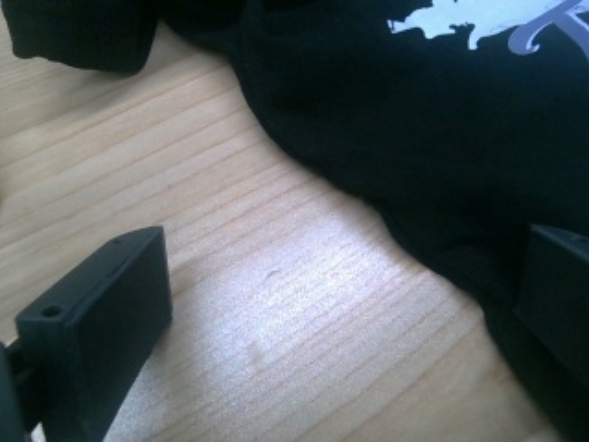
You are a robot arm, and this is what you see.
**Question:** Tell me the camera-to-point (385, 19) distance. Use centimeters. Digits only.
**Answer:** 12.9

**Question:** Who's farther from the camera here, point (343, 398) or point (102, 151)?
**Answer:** point (102, 151)

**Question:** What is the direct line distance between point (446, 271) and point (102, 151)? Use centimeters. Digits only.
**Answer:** 10.5

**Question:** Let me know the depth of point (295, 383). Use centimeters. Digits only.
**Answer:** 9.4

